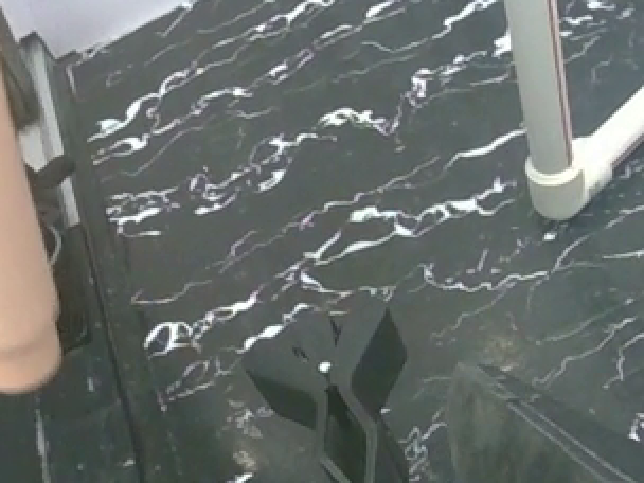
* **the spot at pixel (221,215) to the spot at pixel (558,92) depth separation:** 18.4 cm
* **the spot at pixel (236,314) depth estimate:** 65.7 cm
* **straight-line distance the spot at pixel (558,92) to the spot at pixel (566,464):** 45.4 cm
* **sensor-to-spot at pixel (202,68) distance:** 83.6 cm
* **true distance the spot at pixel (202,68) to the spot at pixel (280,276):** 26.1 cm
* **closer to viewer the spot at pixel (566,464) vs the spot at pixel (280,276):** the spot at pixel (566,464)
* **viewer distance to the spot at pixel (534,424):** 11.6 cm
